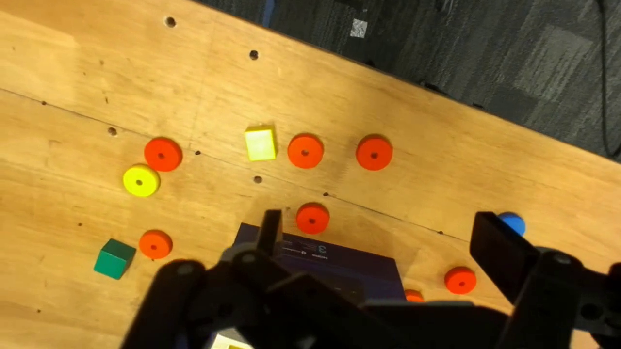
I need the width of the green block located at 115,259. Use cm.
3.6 cm
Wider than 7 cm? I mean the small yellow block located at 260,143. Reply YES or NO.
NO
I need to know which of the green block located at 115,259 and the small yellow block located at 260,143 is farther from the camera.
The green block
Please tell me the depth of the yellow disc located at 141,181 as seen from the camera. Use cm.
38.6 cm
